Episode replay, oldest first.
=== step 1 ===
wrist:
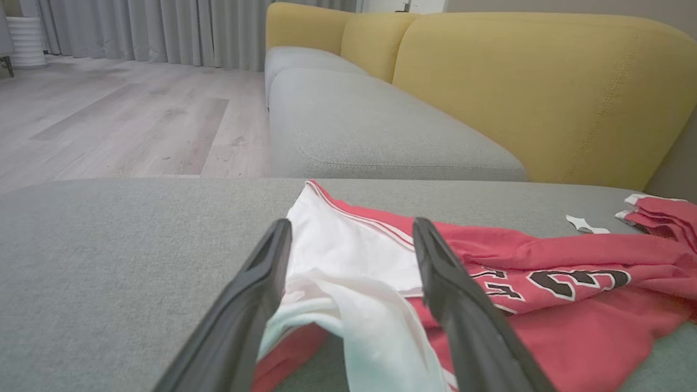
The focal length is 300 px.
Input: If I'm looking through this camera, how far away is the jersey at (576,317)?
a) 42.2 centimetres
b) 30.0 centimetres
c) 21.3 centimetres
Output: c) 21.3 centimetres
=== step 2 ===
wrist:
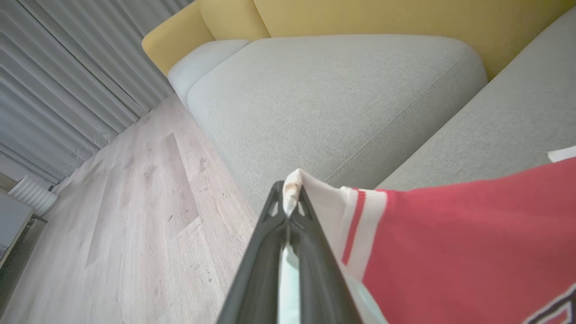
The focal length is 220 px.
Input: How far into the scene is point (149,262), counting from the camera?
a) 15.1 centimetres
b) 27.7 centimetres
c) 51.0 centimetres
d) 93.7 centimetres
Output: d) 93.7 centimetres
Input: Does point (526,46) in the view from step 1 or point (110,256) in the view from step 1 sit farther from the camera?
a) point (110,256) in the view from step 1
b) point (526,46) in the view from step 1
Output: b) point (526,46) in the view from step 1
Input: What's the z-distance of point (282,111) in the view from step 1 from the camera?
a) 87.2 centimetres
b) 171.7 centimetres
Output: a) 87.2 centimetres
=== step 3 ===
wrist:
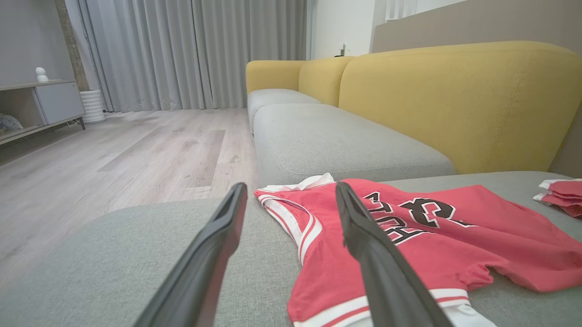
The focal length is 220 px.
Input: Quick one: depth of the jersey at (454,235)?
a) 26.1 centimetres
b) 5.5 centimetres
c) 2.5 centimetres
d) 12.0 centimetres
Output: a) 26.1 centimetres
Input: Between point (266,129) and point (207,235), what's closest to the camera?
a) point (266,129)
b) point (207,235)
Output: b) point (207,235)
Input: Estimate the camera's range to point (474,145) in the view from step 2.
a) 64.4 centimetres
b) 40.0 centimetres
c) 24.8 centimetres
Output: c) 24.8 centimetres
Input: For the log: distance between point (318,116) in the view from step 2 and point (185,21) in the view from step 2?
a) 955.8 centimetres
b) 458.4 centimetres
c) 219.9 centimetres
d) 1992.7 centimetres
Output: c) 219.9 centimetres
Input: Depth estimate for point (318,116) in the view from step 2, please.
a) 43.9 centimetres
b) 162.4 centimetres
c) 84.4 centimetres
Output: a) 43.9 centimetres
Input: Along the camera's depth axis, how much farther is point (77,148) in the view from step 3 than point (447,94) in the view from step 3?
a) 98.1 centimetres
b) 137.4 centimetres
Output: a) 98.1 centimetres
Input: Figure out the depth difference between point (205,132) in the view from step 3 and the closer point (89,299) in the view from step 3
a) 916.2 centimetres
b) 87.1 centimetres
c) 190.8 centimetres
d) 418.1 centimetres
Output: c) 190.8 centimetres
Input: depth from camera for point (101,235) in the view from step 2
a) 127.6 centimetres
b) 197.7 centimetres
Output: a) 127.6 centimetres
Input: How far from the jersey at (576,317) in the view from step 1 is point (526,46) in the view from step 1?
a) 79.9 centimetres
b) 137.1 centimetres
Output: a) 79.9 centimetres
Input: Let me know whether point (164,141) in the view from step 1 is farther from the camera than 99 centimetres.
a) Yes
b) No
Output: a) Yes
